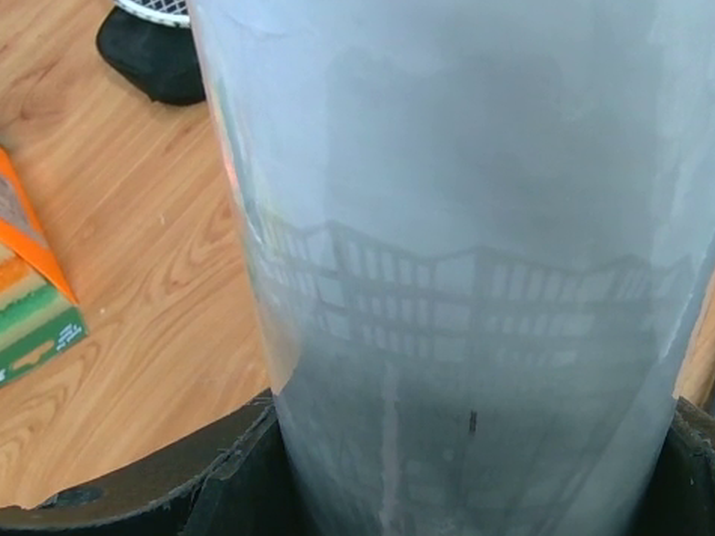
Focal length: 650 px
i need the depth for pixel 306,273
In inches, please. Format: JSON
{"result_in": 2.9}
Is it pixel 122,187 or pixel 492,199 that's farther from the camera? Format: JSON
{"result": "pixel 122,187"}
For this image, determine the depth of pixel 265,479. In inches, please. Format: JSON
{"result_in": 4.0}
